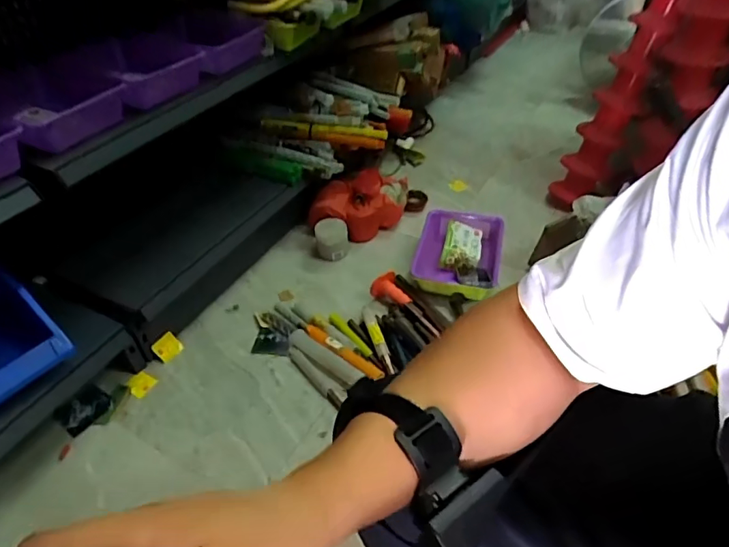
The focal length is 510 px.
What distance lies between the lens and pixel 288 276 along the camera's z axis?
1415 mm

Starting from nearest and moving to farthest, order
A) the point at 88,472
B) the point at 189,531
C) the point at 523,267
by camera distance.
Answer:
the point at 189,531 < the point at 88,472 < the point at 523,267

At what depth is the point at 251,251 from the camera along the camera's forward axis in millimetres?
1439

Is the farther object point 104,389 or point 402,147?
point 402,147

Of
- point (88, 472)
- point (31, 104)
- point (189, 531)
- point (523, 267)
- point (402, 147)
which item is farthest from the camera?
point (402, 147)

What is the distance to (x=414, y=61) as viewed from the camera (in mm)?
1850

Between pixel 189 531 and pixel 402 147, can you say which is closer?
pixel 189 531

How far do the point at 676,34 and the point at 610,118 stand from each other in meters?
0.242

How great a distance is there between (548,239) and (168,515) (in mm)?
1116

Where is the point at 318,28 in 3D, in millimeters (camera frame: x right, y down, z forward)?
(-127, -669, 1389)

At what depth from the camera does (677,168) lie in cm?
28.5

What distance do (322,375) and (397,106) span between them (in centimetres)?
108.3

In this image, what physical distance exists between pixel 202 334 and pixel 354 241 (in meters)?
0.540

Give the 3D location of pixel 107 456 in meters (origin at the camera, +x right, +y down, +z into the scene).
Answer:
(-0.512, 0.364, 1.010)

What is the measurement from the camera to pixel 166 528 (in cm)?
22.1

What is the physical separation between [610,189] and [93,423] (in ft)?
4.444

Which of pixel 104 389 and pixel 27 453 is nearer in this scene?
pixel 27 453

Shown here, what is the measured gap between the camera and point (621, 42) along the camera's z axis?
6.585 feet

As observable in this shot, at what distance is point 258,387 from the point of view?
1093 millimetres

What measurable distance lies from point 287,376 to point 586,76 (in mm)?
1721

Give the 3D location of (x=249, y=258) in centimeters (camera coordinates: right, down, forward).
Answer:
(-32.6, -4.2, 144.6)

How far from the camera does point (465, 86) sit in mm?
2632

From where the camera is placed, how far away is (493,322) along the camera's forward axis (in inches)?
14.83
